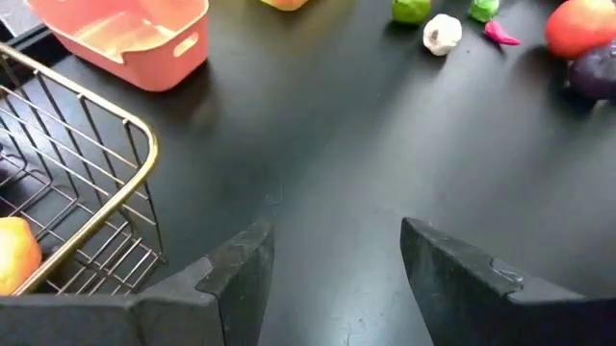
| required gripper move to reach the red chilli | right 23 cm, up 10 cm and forward 36 cm |
